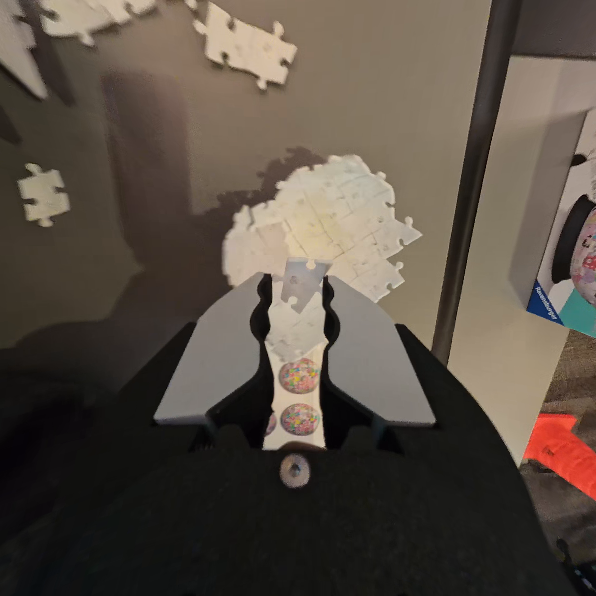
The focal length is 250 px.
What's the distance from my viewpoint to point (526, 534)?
0.045 metres, roughly.
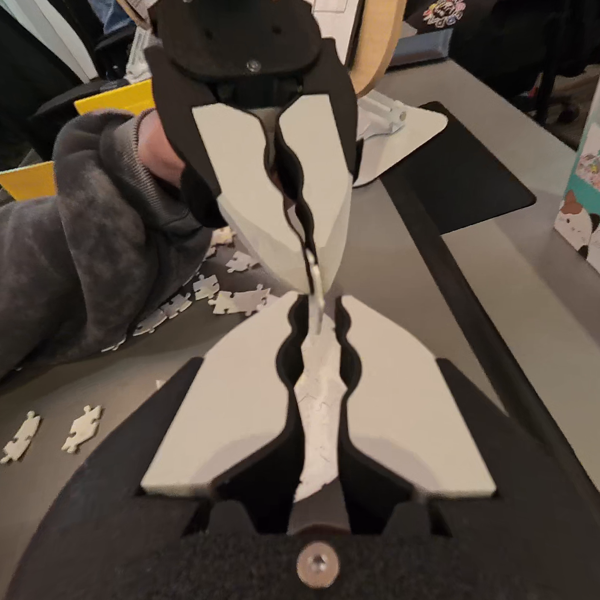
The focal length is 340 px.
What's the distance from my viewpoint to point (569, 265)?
0.259 metres, roughly.
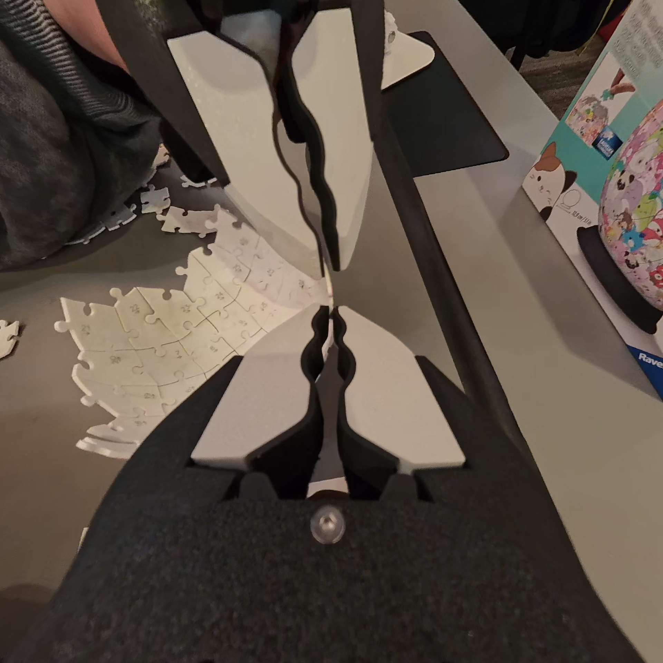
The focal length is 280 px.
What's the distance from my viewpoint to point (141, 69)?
0.085 metres, roughly.
